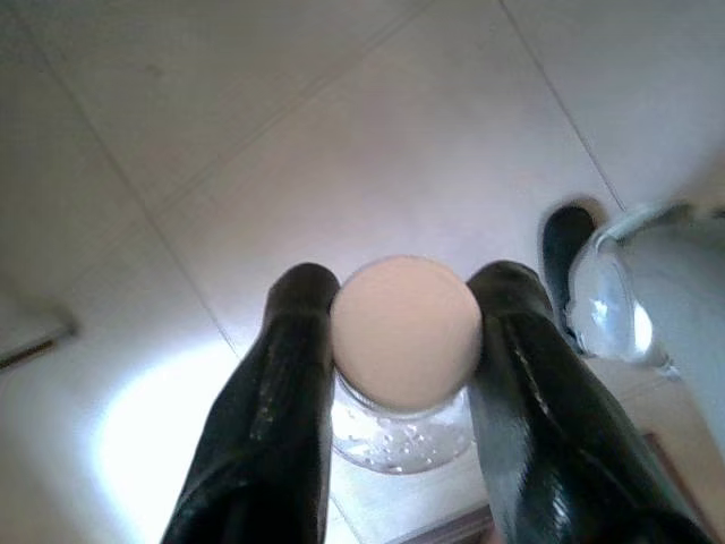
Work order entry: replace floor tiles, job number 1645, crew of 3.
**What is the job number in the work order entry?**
Job number 1645

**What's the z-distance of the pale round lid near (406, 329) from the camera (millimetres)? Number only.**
82

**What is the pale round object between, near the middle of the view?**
It is between the two black gripper fingers.

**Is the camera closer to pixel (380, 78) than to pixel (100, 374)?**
yep

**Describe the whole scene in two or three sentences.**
Two black gripper fingers hold a clear container with a pale round top above a light tiled floor. A bright patch of light reflects off the tiles at the lower left. At the right there is a dark rounded shape beside a pale, partly shiny object.

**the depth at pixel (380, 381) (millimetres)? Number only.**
79

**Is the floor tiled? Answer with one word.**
Yes

